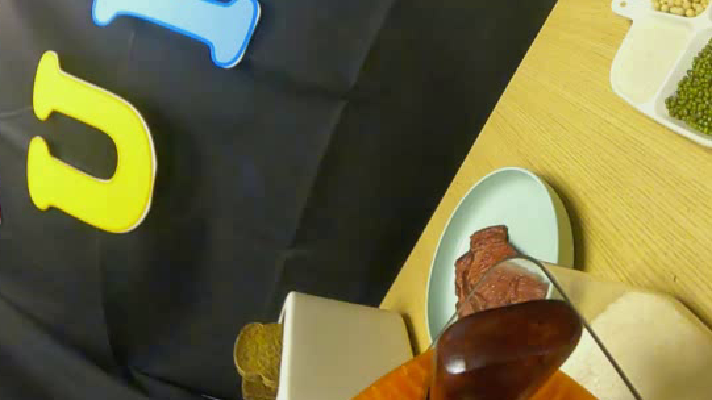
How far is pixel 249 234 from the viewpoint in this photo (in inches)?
28.89

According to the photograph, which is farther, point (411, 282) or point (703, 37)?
point (411, 282)

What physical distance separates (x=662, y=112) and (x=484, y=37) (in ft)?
1.154

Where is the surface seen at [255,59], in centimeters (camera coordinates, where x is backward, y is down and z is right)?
(-56.2, -21.7, -15.1)

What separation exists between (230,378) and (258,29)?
0.860m

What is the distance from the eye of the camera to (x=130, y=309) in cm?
83.0

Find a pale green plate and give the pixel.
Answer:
(531, 200)

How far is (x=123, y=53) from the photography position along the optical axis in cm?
56.4

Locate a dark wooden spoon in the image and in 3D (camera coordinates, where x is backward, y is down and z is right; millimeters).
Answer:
(504,358), at (-75, 36, 27)

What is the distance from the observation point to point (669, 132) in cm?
22.4

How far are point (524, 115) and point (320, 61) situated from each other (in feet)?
0.955

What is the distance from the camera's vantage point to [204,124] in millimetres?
624

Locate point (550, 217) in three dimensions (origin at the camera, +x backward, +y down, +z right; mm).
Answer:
(-309, 18, 152)

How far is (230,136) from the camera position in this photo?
2.076 feet

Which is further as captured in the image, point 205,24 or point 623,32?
point 205,24

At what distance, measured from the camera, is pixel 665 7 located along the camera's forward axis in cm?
22.7

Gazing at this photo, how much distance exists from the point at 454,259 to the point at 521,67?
284 mm

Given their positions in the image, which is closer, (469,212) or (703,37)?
(703,37)

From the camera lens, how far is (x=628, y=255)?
237 mm
